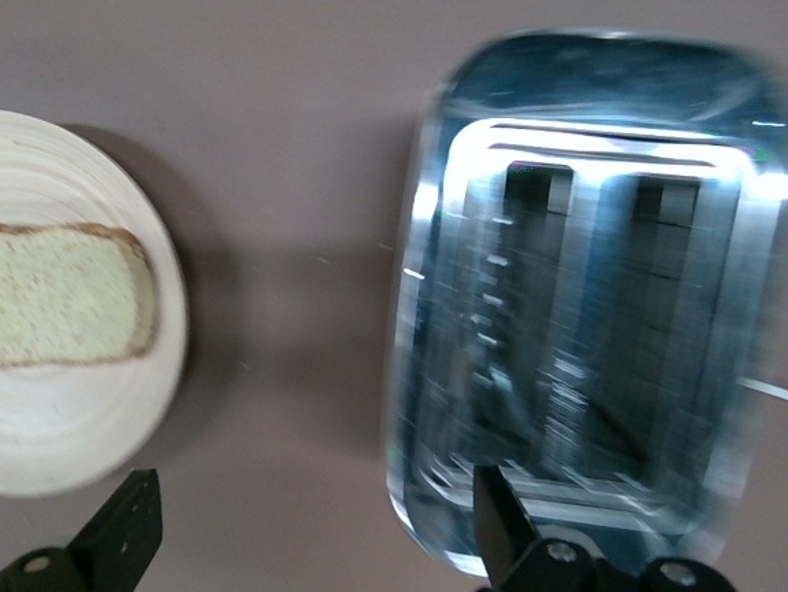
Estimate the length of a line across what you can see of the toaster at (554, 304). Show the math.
Physical size: about 15.6 cm
Endpoints: (398, 285), (757, 330)
Apparent size = sqrt((757 - 398)^2 + (330 - 285)^2) = 362 px
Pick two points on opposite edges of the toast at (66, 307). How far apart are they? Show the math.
Physical size: about 11.1 cm
Endpoints: (64, 224), (69, 364)
Apparent size = sqrt((69 - 64)^2 + (364 - 224)^2) = 140 px
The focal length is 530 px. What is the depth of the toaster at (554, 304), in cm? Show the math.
Distance from the camera = focal length * physical size / apparent size = 530 * 15.6 / 362 = 22.8 cm
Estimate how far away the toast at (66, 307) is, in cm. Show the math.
Distance from the camera = focal length * physical size / apparent size = 530 * 11.1 / 140 = 42.0 cm
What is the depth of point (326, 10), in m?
0.392
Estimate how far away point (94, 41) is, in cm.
41.5
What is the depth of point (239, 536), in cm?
46.0
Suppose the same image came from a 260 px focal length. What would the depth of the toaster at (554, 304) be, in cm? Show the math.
Distance from the camera = focal length * physical size / apparent size = 260 * 15.6 / 362 = 11.2 cm
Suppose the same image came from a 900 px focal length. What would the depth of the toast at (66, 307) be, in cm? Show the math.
Distance from the camera = focal length * physical size / apparent size = 900 * 11.1 / 140 = 71.4 cm
